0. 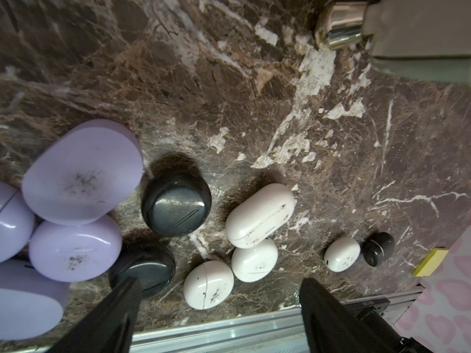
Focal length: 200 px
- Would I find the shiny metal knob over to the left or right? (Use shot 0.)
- right
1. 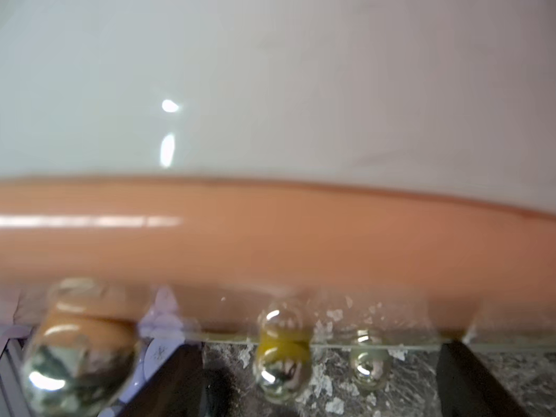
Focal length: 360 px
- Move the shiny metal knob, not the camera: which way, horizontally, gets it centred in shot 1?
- left
